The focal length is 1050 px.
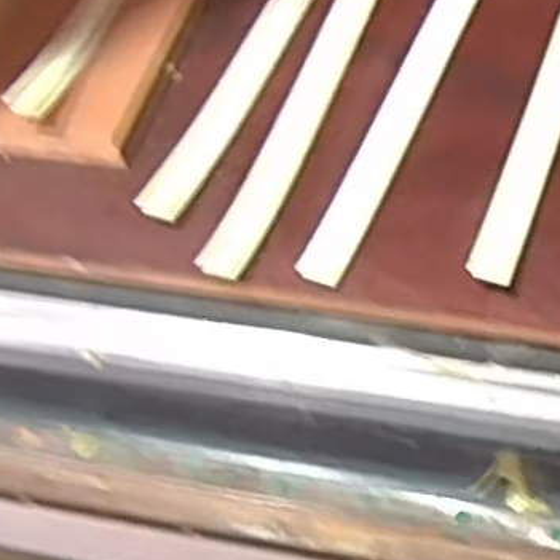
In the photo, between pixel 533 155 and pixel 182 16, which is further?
pixel 182 16

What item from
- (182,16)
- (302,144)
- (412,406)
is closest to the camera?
(412,406)

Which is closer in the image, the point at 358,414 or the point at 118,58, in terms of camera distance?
the point at 358,414

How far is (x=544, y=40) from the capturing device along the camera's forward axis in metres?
0.72

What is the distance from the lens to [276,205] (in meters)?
0.68

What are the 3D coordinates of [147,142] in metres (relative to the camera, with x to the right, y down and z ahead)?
(-0.092, -0.096, 0.738)

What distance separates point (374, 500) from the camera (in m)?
0.68

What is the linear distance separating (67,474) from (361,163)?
0.949ft

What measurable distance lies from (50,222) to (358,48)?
9.90 inches

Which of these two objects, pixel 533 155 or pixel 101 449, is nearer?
pixel 533 155

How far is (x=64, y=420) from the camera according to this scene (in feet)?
2.48

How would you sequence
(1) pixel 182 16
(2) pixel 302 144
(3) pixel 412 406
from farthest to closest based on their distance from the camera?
(1) pixel 182 16
(2) pixel 302 144
(3) pixel 412 406

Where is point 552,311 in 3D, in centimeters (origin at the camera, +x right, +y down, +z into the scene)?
(15.9, 1.9, 60.6)

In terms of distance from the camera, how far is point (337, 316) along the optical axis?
64.8 centimetres

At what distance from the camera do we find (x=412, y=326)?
638mm

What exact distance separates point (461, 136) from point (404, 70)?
72 mm

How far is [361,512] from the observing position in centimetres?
69.6

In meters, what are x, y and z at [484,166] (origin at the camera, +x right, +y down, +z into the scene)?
(0.133, -0.073, 0.671)

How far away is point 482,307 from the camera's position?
613 millimetres

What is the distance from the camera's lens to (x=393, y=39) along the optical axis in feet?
2.47

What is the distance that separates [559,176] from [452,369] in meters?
0.14

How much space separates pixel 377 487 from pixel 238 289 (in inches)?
6.39

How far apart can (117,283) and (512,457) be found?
275 millimetres
